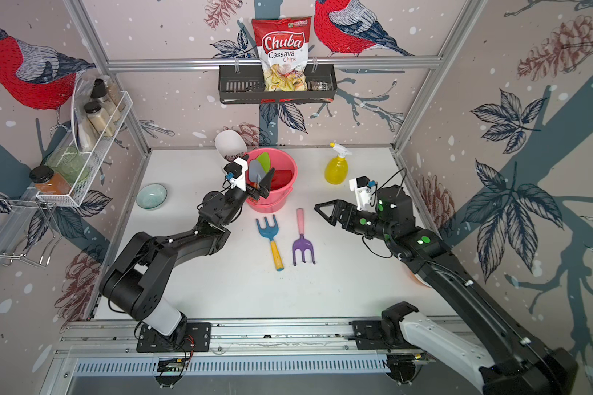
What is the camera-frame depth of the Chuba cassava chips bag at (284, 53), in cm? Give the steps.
Opposite edges: (258, 53), (309, 53)
True size: about 16.1 cm
Apparent size = 309 - 258 = 51 px
Focal length: about 260 px
Distance from the camera = focal length * true size / apparent size = 260 * 16.1 / 51 = 82.1 cm
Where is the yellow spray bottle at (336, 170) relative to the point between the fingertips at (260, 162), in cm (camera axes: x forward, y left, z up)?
33.5, -32.2, -2.4
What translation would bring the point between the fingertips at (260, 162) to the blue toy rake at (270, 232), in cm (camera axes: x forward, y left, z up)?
15.8, -3.8, -24.6
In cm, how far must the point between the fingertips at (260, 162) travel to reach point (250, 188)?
9.9
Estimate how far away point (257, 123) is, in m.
1.202
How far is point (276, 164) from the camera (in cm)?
100.2
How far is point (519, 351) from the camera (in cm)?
39.4
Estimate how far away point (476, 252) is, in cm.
83.9
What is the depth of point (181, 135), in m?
1.237
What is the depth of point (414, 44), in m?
0.923
